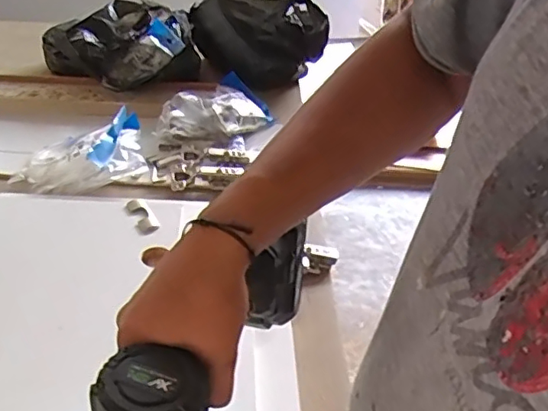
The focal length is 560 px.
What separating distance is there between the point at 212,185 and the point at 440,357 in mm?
632

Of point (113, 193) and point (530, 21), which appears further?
point (113, 193)

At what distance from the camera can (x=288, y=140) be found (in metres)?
0.386

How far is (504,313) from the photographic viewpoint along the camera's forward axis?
22.6cm

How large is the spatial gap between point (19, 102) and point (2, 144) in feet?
0.480

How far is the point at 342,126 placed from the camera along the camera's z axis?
0.385 metres

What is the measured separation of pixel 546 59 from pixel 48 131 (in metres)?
0.900

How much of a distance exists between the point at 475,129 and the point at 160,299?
0.198 metres

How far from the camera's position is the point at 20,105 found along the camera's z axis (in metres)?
1.029

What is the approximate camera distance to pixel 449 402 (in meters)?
0.248

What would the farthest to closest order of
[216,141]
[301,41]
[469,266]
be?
[301,41]
[216,141]
[469,266]

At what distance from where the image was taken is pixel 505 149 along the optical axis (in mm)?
250

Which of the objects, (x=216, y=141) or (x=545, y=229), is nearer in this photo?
(x=545, y=229)

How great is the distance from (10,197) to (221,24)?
0.610 meters

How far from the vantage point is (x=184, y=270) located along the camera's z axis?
34.4cm

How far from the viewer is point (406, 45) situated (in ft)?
1.318

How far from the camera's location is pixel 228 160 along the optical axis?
909 mm

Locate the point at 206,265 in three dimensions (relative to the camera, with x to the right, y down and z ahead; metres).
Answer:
(-0.042, 0.037, 0.342)

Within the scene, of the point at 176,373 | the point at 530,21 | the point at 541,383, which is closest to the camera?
the point at 541,383

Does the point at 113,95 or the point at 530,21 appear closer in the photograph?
the point at 530,21

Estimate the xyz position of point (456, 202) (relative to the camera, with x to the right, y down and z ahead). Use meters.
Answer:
(0.087, -0.001, 0.286)

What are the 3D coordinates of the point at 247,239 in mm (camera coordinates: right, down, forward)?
(-17, 21, 351)

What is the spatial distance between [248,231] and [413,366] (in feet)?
0.398
